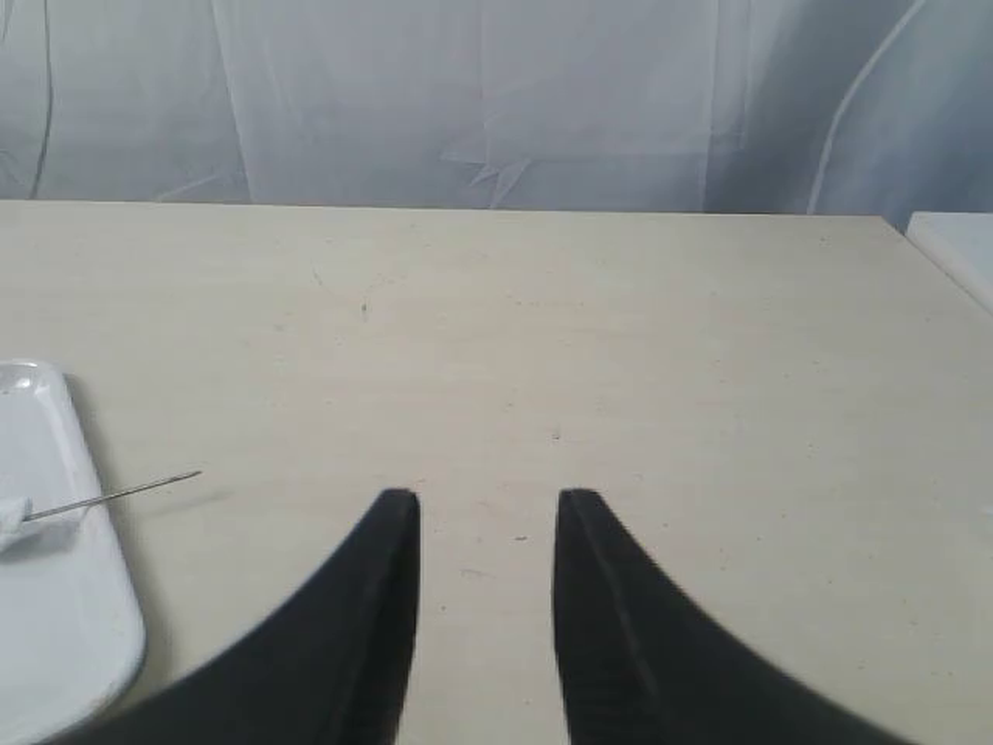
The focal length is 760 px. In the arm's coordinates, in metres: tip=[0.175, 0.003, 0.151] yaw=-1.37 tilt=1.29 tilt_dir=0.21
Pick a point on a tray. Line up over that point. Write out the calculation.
Tray: pixel (70, 616)
Spot straight below the gripper: below the picture
Gap right in the picture ≈ -0.171 m
Gap up in the picture ≈ 0.110 m
Picture right, in the arm's axes = (cos(yaw), sin(yaw)) = (cos(-1.37), sin(-1.37)) = (0.199, -0.980)
Picture up, in the arm's axes = (-sin(yaw), cos(yaw)) = (0.980, 0.199)
Move = gap right × picture right + gap up × picture up = -0.171 × (0.199, -0.980) + 0.110 × (0.980, 0.199) = (0.074, 0.189) m
Target = tip + move = (0.175, 0.003) + (0.074, 0.189) = (0.249, 0.192) m
Distance to move = √(0.074² + 0.189²) = 0.203 m
Lined up before the move (within 0.02 m)? 0.203 ≥ 0.02, so no
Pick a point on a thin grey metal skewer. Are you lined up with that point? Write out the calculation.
Thin grey metal skewer: pixel (163, 481)
Spot straight below the gripper: below the picture
Gap right in the picture ≈ -0.162 m
Gap up in the picture ≈ 0.191 m
Picture right, in the arm's axes = (cos(yaw), sin(yaw)) = (cos(-1.37), sin(-1.37)) = (0.199, -0.980)
Picture up, in the arm's axes = (-sin(yaw), cos(yaw)) = (0.980, 0.199)
Move = gap right × picture right + gap up × picture up = -0.162 × (0.199, -0.980) + 0.191 × (0.980, 0.199) = (0.155, 0.197) m
Target = tip + move = (0.175, 0.003) + (0.155, 0.197) = (0.330, 0.200) m
Distance to move = √(0.155² + 0.197²) = 0.251 m
Lined up (within 0.02 m)? 0.251 ≥ 0.02, so no
